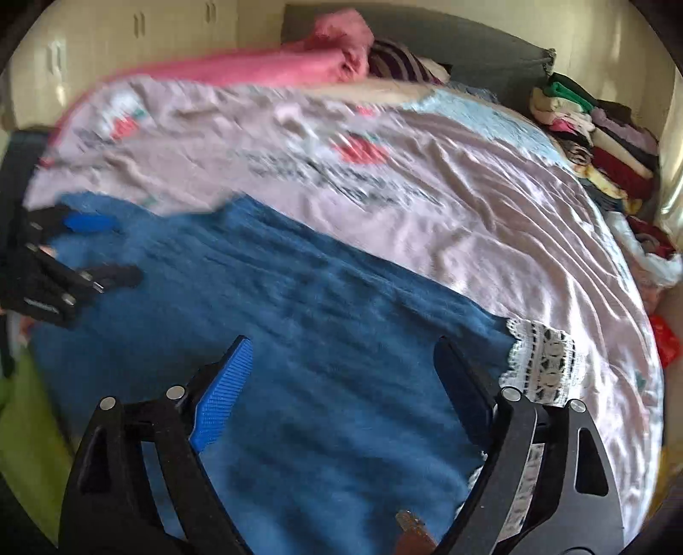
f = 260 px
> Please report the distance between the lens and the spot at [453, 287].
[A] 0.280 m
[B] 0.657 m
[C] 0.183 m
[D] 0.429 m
[C]
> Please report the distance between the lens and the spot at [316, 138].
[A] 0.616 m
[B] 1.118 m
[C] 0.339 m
[C]
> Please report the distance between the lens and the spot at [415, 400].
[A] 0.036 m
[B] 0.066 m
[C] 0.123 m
[C]
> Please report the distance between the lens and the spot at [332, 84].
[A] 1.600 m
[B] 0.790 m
[B]
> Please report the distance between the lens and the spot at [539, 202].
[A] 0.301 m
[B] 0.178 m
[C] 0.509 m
[A]
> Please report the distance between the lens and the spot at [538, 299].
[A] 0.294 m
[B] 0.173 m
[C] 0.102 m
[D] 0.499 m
[B]
